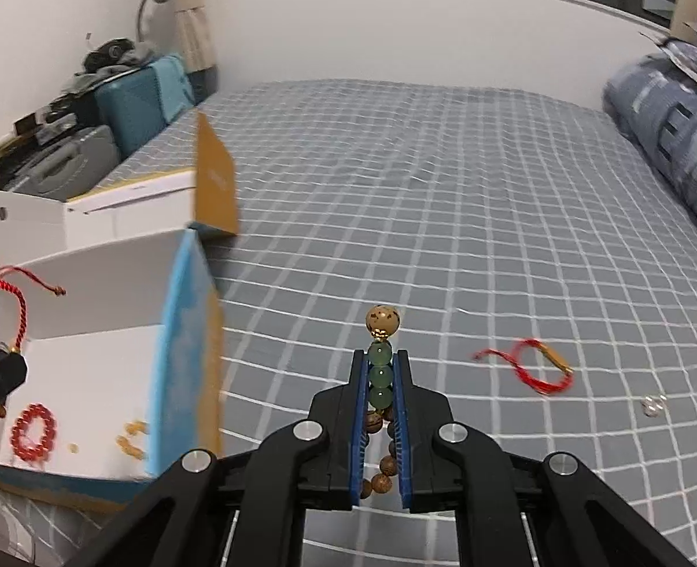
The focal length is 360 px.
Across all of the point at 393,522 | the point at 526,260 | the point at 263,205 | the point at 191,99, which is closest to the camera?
the point at 393,522

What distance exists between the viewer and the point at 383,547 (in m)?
0.205

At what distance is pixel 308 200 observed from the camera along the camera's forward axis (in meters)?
0.600

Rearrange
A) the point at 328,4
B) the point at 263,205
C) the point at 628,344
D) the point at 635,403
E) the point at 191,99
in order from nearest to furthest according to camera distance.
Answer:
the point at 635,403
the point at 628,344
the point at 263,205
the point at 328,4
the point at 191,99

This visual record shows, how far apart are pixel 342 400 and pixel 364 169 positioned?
64.6 centimetres

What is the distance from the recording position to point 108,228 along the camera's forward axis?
1.647ft

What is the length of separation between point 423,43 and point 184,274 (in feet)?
3.526

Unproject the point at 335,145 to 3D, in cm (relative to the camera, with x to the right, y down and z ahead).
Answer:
(-3.4, -31.9, 78.7)

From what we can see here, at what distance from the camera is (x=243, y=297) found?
0.410 meters

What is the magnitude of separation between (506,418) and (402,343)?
0.125 metres

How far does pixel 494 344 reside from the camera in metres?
0.336

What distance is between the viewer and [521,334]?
0.342m

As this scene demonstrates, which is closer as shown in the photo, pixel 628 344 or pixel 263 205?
pixel 628 344

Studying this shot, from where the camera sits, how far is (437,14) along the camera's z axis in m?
0.860

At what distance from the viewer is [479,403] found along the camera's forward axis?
28.7cm

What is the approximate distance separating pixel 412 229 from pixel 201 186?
0.993ft

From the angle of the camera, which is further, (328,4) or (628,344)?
(328,4)

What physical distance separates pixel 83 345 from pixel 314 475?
17.27 inches

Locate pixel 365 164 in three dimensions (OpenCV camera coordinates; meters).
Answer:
(0.032, -0.242, 0.702)

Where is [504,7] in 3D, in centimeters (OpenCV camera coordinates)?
(45.8, -86.0, 78.0)

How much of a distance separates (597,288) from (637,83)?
0.803 metres

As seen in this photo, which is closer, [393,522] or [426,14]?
[393,522]

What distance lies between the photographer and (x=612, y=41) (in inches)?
27.92
